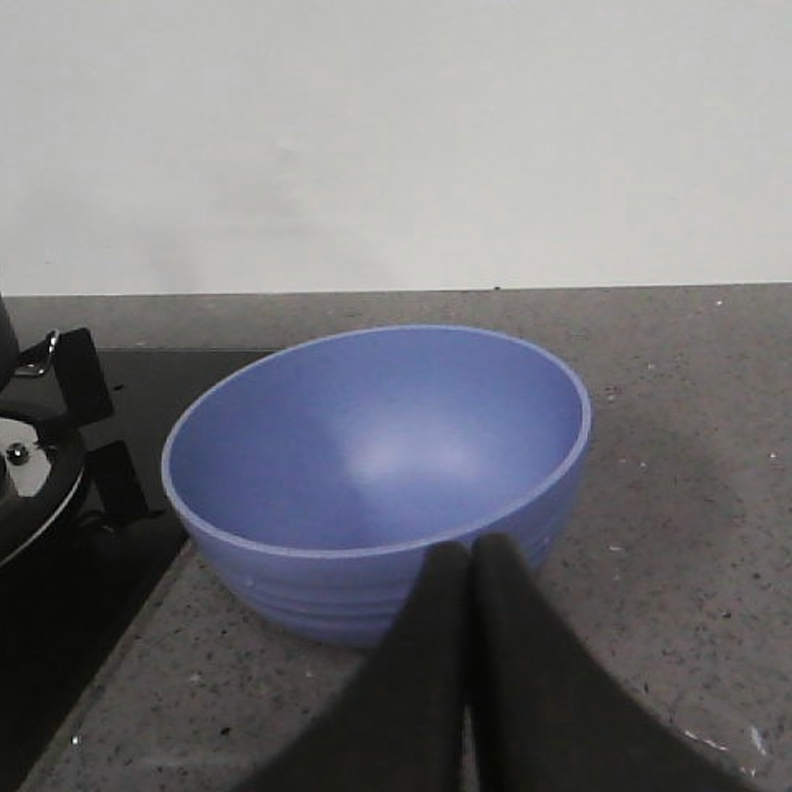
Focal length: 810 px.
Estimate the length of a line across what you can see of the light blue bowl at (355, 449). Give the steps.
Actual span ≈ 14.4 cm
Edges: (204, 556), (576, 376)
Span in pixels = √((576 - 204)² + (556 - 376)²) = 413 px
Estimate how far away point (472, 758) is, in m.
0.218
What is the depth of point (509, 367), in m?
0.334
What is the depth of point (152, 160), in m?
0.568
